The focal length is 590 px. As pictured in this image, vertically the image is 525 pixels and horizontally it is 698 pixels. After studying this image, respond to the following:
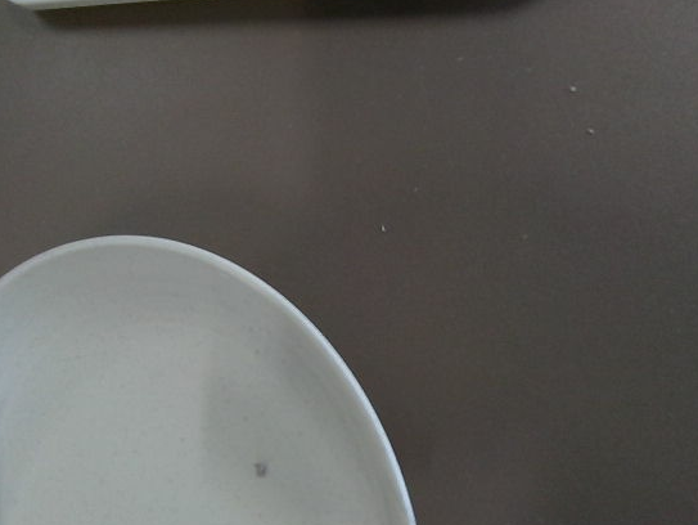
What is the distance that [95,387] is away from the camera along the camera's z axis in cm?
21.3

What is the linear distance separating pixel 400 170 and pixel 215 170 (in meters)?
0.092

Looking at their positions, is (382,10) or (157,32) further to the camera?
(157,32)

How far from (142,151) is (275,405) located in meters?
0.171

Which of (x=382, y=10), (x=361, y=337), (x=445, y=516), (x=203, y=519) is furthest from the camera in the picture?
(x=382, y=10)

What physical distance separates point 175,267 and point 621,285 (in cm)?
15.7

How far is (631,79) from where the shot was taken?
22.3 cm

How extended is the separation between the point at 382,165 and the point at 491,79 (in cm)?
5.7

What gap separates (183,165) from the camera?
29.3cm

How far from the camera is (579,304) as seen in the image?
216 millimetres

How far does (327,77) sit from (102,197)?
0.436 ft

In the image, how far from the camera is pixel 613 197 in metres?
0.218

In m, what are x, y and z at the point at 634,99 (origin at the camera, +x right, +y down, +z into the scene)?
(0.107, -0.061, 0.221)

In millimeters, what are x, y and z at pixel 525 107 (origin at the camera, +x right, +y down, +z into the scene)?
(70, -62, 236)

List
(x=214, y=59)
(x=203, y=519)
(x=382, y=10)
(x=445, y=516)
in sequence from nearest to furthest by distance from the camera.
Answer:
(x=203, y=519), (x=445, y=516), (x=382, y=10), (x=214, y=59)

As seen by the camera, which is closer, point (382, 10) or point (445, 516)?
point (445, 516)

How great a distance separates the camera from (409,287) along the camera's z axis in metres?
0.241

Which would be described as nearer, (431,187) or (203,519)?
(203,519)

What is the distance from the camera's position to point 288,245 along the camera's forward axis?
26.5 cm

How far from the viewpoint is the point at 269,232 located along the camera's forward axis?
0.269m

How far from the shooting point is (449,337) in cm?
23.2

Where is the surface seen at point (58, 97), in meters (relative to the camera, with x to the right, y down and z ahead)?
(-0.160, -0.091, 0.333)

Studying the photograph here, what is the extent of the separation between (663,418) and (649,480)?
0.070 feet
